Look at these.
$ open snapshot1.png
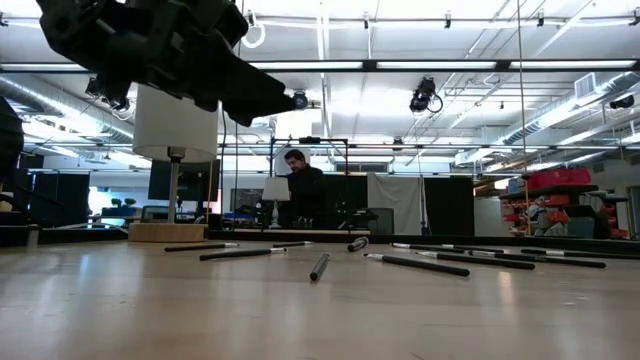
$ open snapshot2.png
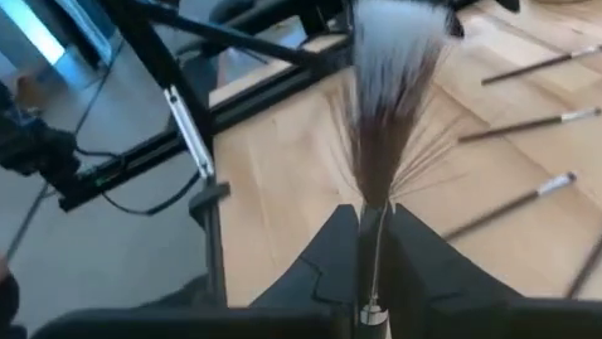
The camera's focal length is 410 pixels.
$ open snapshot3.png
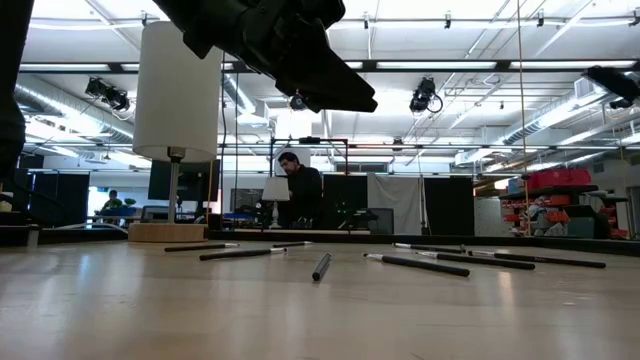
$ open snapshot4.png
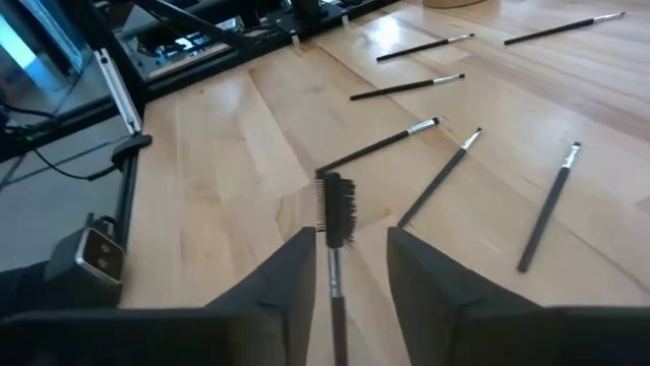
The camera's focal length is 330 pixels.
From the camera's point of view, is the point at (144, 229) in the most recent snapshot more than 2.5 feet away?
No
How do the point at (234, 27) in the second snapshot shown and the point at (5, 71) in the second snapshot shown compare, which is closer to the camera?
The nearer one is the point at (234, 27) in the second snapshot shown.
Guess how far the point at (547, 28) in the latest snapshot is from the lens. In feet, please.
The camera is 1.4 feet from the point at (547, 28) in the latest snapshot.
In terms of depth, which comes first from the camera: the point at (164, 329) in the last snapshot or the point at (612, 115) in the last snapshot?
It's the point at (164, 329) in the last snapshot.
